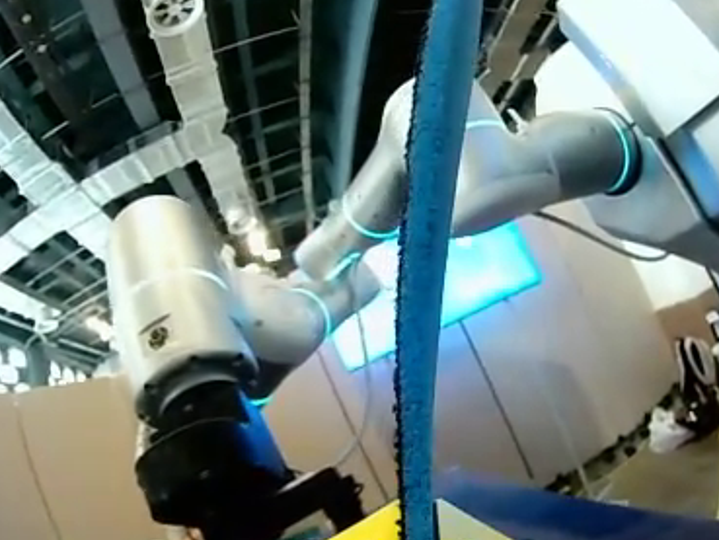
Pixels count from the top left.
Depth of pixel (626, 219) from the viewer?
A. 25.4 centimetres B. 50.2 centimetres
B
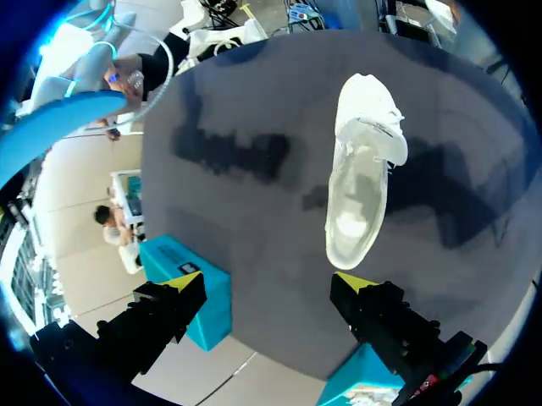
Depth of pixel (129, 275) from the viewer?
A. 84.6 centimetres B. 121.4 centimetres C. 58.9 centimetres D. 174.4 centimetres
D
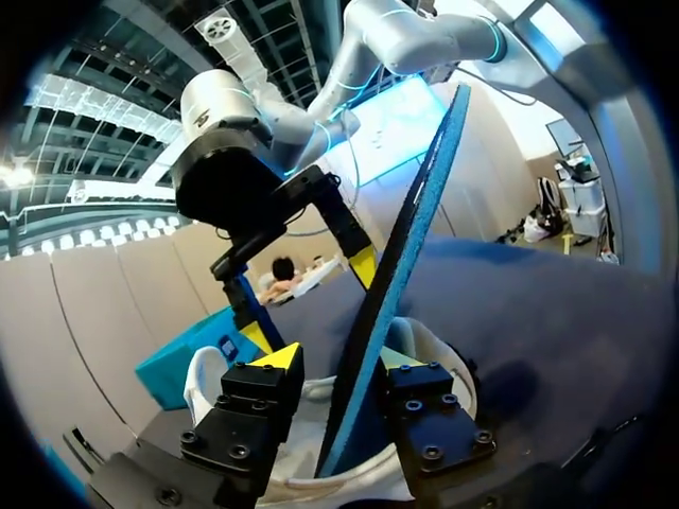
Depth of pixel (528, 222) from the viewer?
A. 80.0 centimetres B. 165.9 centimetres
B
